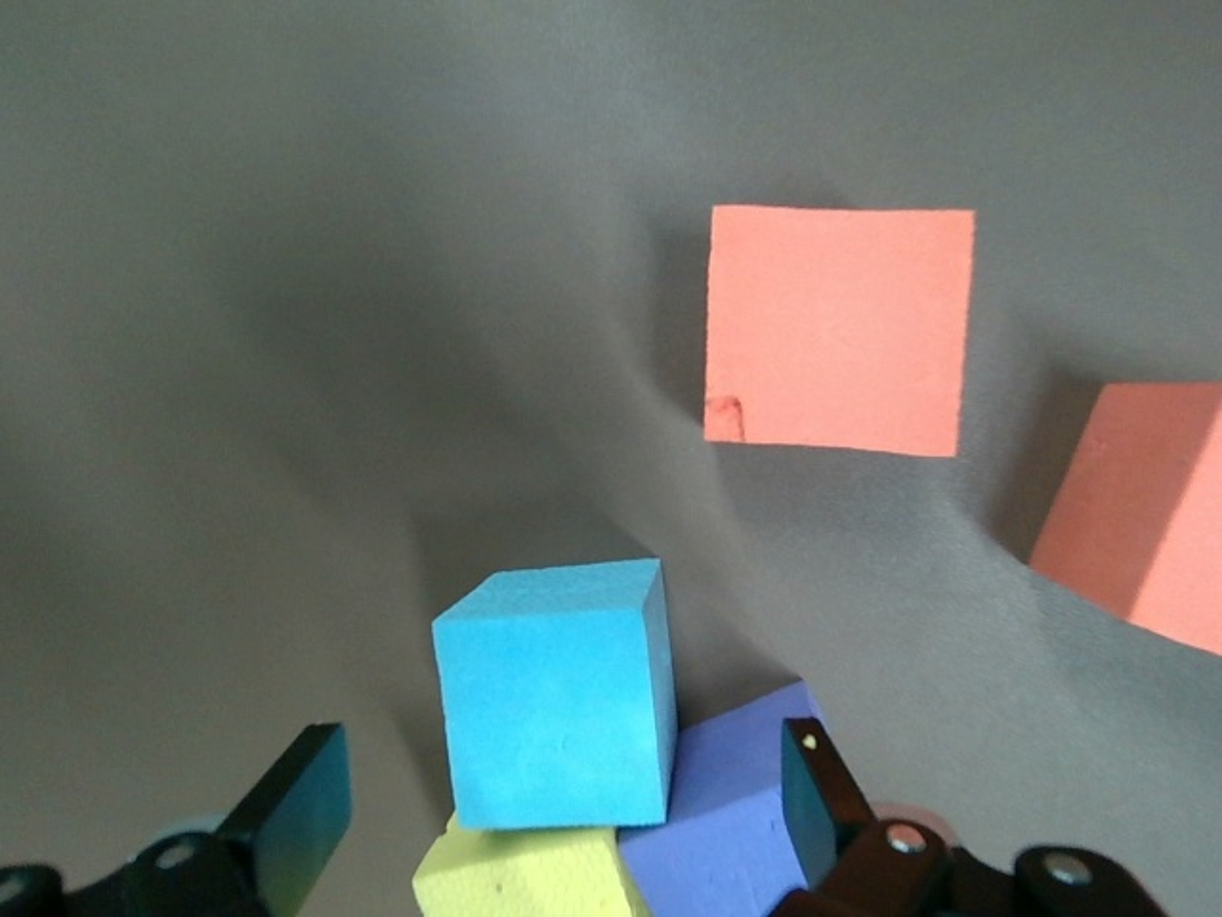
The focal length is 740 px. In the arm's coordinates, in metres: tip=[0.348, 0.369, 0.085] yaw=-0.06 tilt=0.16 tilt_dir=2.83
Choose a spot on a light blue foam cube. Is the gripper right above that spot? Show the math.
Light blue foam cube: pixel (556, 698)
Going straight down, the gripper lands at: (591, 678)
Gap right in the image ≈ -0.010 m
Gap up in the image ≈ -0.006 m
Image right, in the arm's axes = (cos(yaw), sin(yaw)) = (cos(-0.06), sin(-0.06)) = (0.998, -0.060)
Image up, in the arm's axes = (-sin(yaw), cos(yaw)) = (0.060, 0.998)
Move = gap right × image right + gap up × image up = -0.010 × (0.998, -0.060) + (-0.006) × (0.060, 0.998) = (-0.010, -0.005) m
New position = tip + move = (0.348, 0.369) + (-0.010, -0.005) = (0.338, 0.364) m
Length of the move = √((-0.010)² + (-0.005)²) = 0.011 m
Lined up (within 0.02 m)? 0.011 < 0.02, so yes
